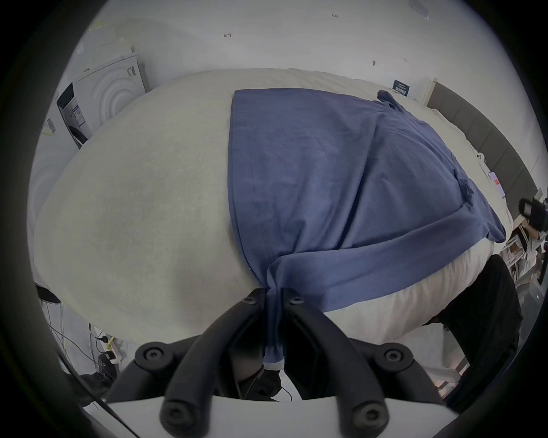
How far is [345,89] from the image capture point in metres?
0.41

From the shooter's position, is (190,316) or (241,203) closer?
(190,316)

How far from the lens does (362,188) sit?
163 millimetres

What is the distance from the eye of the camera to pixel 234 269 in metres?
0.12

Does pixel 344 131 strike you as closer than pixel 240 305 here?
No

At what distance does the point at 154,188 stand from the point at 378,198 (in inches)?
10.08

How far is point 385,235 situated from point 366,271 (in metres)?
0.05

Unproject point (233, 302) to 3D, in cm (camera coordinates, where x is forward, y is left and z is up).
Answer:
(10.4, 2.9, -5.9)

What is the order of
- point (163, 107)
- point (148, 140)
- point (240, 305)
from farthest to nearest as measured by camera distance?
point (163, 107) → point (148, 140) → point (240, 305)

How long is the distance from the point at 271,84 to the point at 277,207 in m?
0.43

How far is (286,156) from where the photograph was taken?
0.18 m

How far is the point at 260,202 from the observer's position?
0.14m

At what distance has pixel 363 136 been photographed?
21.4cm

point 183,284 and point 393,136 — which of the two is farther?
point 393,136

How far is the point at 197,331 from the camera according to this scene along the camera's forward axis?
0.09m

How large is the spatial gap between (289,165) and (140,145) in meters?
0.27

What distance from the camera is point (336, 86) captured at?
16.57 inches

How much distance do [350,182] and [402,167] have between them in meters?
0.12

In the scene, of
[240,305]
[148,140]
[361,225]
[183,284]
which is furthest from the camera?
[148,140]

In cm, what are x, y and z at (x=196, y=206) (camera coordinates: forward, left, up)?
(14.1, 7.4, 1.2)

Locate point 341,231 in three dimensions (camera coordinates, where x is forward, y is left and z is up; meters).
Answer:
(0.138, -0.061, -0.011)

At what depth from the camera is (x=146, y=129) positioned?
23.5 centimetres

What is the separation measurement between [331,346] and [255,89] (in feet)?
1.54
